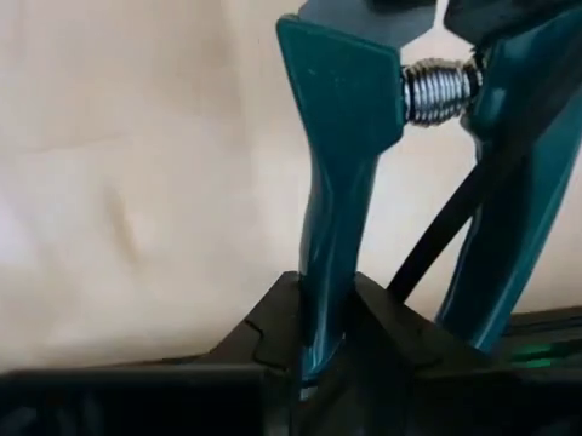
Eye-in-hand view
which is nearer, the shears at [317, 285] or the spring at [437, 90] the spring
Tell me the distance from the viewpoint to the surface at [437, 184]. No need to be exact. around 17 cm
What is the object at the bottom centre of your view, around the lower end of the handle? It is a dark gripper with its fingers around the handle.
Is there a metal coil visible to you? Yes, there is.
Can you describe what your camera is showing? Dark gripper fingers are around one handle of a teal spring-loaded hand tool, above a pale, light-coloured surface.
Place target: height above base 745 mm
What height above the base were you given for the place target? 745 mm
